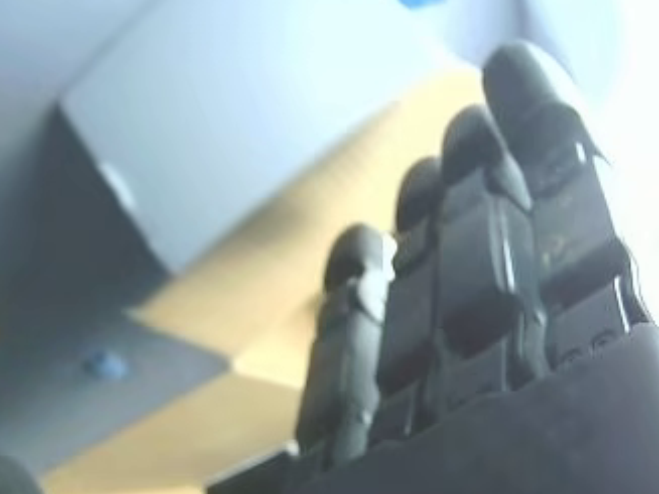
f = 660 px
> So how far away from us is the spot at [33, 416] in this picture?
0.525 metres
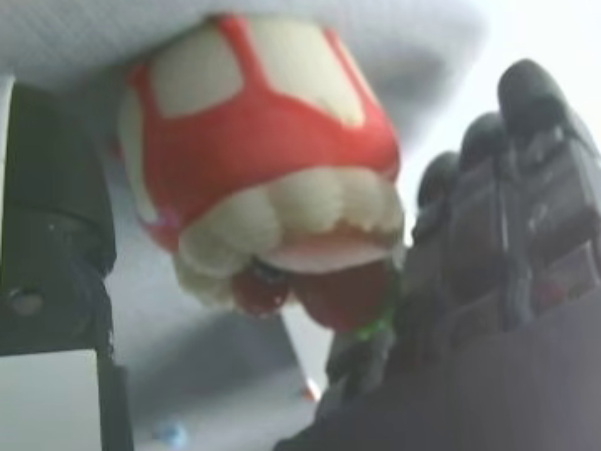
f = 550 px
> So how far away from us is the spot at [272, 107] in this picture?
0.114 metres
